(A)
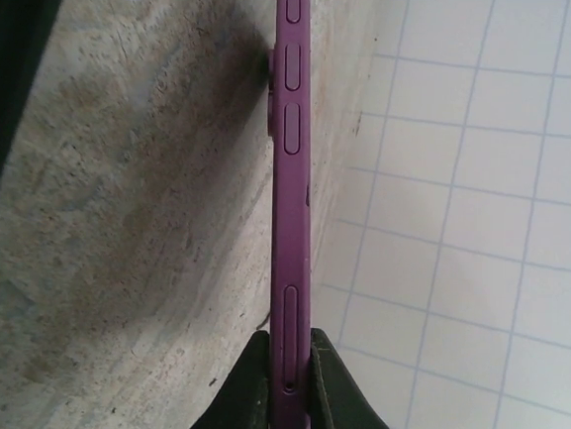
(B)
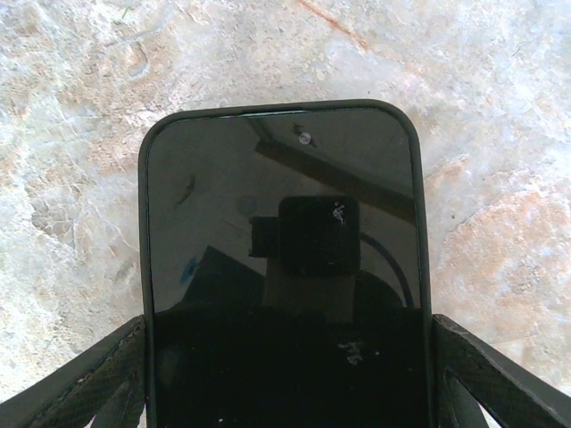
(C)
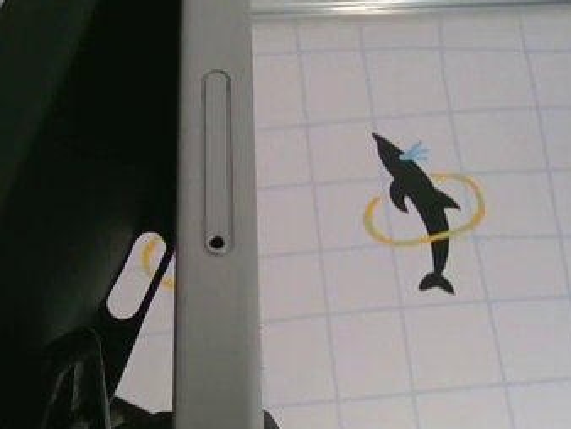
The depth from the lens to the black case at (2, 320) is 3.2 inches.
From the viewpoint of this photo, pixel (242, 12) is 3.1 inches away.
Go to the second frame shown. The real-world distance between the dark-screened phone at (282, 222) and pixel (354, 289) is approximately 1.0 inches.
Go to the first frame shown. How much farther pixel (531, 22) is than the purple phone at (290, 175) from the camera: 14.4 inches.
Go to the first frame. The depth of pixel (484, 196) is 17.2 inches.
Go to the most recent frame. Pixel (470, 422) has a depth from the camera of 27.0 inches.
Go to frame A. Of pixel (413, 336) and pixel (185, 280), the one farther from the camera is pixel (413, 336).
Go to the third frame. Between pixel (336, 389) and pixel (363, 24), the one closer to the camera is pixel (336, 389).
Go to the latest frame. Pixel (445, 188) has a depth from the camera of 29.6 inches.
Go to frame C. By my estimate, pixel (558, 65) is 32.2 inches from the camera.
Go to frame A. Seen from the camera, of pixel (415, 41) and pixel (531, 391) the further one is pixel (415, 41).
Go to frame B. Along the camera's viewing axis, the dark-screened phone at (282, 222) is 3.5 inches out.
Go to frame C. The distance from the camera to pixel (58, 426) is 3.6 inches.
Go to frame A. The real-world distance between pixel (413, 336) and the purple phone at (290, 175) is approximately 16.1 inches.
